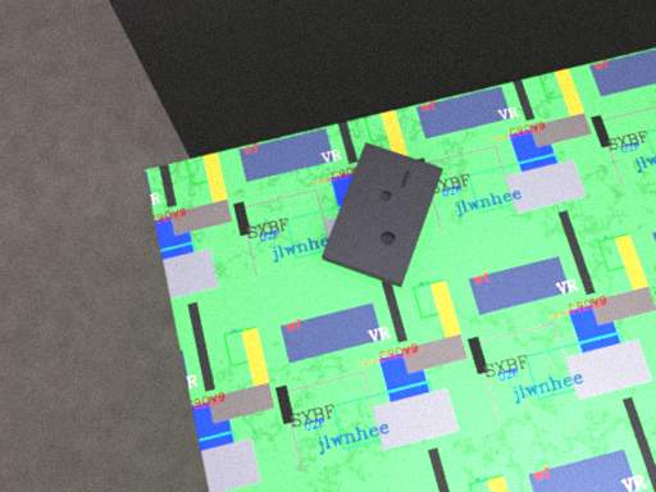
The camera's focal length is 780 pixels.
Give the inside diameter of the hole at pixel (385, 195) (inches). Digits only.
0.7
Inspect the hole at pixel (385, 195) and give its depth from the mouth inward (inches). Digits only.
0.4
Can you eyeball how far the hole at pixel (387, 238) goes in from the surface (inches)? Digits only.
0.7
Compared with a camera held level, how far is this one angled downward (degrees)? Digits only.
75
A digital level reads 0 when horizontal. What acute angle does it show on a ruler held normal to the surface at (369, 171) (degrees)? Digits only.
90
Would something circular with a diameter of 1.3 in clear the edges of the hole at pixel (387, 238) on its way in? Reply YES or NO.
NO
